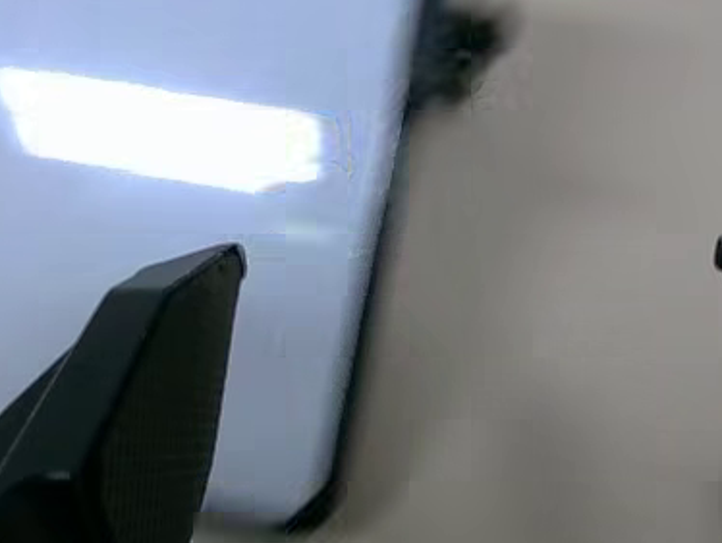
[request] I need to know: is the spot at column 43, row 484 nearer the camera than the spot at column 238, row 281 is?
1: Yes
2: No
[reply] 1: Yes
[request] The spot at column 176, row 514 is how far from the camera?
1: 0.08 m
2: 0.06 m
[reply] 1: 0.08 m
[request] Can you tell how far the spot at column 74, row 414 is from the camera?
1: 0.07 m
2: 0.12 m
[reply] 1: 0.07 m
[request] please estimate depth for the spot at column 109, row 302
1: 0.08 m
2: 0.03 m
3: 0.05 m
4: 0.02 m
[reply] 1: 0.08 m
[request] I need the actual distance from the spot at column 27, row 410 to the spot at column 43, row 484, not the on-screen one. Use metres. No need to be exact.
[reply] 0.01 m.
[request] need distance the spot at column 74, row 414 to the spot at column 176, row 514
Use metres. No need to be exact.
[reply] 0.02 m.
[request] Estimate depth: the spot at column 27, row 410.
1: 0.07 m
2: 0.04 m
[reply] 1: 0.07 m
